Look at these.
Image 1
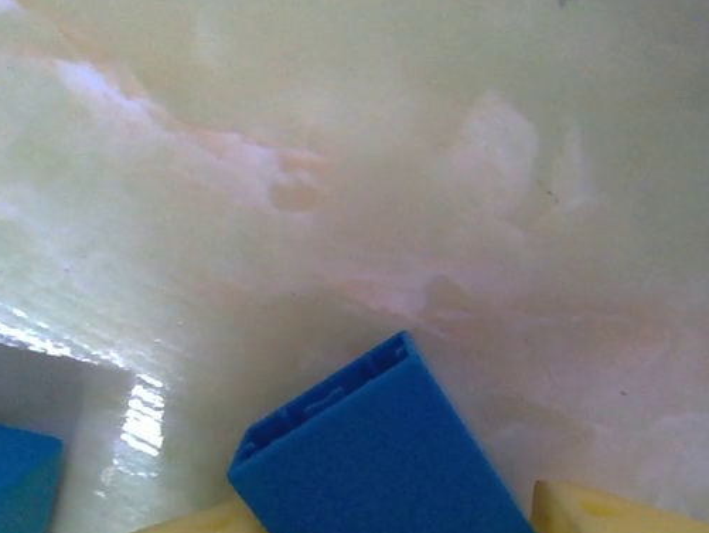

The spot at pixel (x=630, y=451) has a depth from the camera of 92 mm.
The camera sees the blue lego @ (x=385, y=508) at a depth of 74 mm.
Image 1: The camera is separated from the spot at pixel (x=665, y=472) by 92 mm.
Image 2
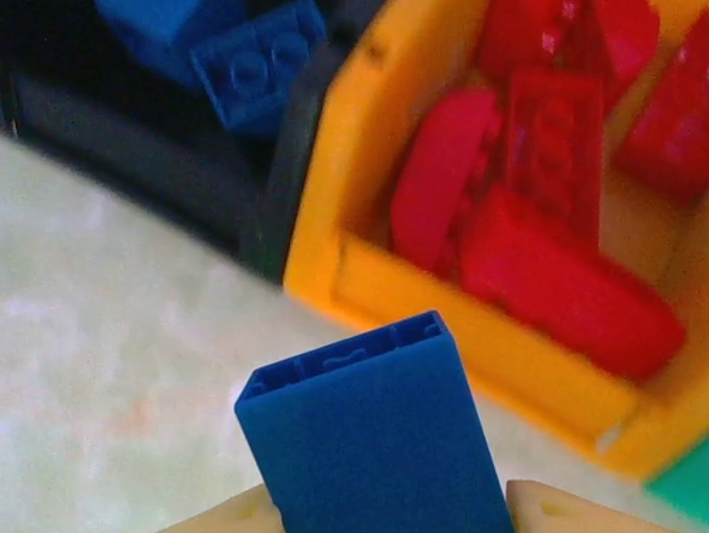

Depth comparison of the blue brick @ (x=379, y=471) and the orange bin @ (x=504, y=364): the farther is the orange bin.
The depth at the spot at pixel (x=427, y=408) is 74 mm.
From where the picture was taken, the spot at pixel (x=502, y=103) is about 209 mm away.
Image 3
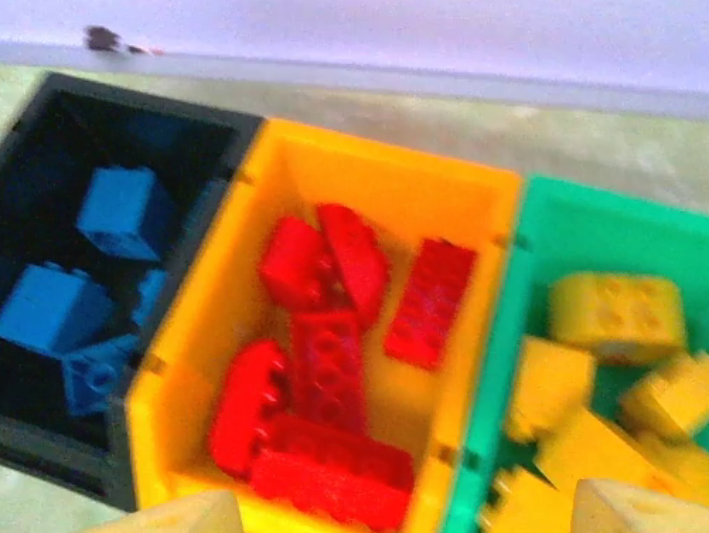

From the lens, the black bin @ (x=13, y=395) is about 295 mm away.
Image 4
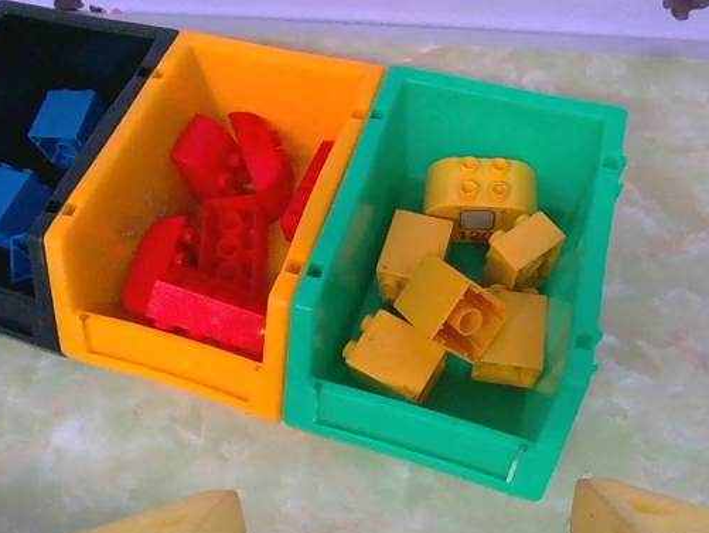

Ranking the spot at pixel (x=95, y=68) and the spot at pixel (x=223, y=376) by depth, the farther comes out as the spot at pixel (x=95, y=68).
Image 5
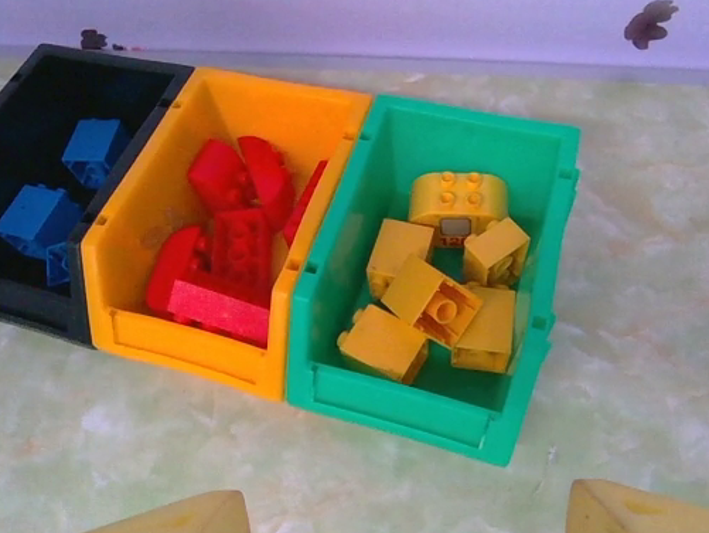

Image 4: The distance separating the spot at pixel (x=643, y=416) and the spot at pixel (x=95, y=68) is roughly 375 mm.
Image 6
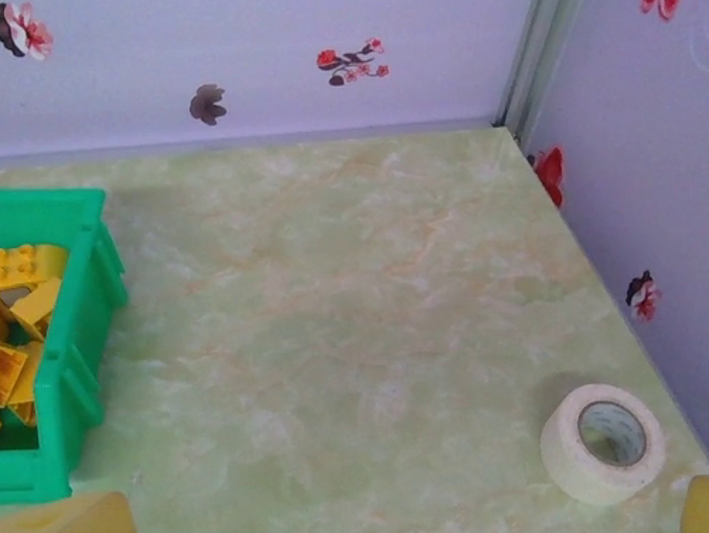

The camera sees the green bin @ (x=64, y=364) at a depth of 289 mm.
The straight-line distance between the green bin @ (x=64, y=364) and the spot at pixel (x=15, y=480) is 64 mm.
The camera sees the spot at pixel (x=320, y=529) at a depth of 310 mm.
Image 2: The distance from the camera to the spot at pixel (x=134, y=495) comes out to 188 mm.
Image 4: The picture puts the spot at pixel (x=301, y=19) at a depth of 457 mm.
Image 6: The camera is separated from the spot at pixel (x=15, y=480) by 286 mm.
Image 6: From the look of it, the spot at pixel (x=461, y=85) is 567 mm from the camera.
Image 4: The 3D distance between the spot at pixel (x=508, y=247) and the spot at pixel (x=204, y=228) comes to 167 mm.
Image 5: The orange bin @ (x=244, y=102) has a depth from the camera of 363 mm.
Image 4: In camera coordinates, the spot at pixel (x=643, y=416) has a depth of 263 mm.
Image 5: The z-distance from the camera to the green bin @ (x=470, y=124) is 313 mm.
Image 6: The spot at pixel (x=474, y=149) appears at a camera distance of 541 mm.
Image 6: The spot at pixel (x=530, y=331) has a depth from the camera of 405 mm.
